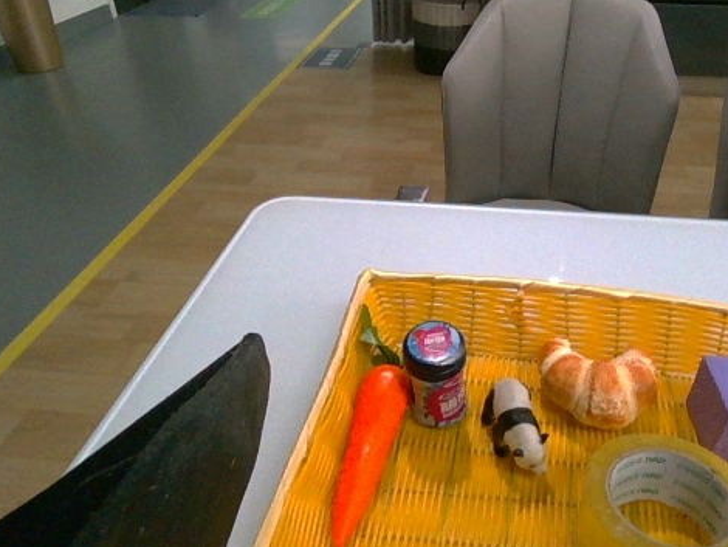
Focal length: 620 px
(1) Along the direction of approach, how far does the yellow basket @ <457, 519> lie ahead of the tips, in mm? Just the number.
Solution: 195
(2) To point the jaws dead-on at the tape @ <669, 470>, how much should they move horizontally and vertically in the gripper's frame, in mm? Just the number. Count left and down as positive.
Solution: [-142, 289]
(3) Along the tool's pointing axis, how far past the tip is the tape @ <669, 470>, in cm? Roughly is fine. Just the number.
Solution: 21
